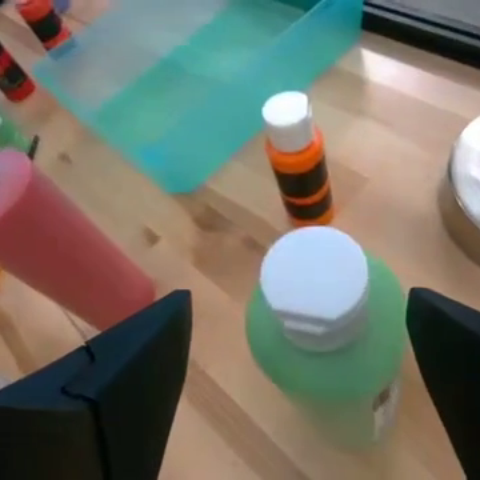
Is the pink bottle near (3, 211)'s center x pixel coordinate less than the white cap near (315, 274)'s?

Yes.

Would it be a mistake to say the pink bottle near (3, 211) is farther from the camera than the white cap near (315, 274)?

No.

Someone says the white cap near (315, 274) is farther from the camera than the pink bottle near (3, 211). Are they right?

No.

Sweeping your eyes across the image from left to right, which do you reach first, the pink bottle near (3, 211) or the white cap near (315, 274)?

The pink bottle.

